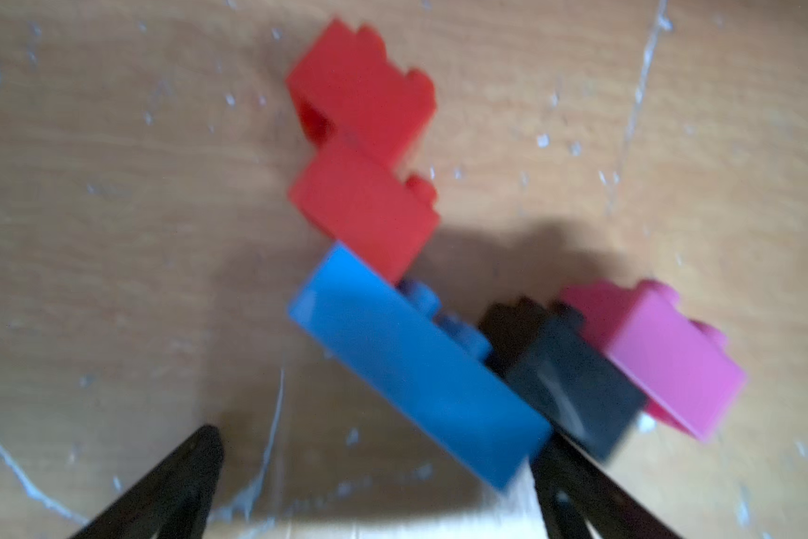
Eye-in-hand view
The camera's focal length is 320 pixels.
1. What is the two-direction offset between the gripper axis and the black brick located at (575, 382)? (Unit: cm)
right by 4.7, up by 3.2
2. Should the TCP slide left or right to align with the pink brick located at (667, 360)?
right
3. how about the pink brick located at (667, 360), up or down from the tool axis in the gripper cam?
up
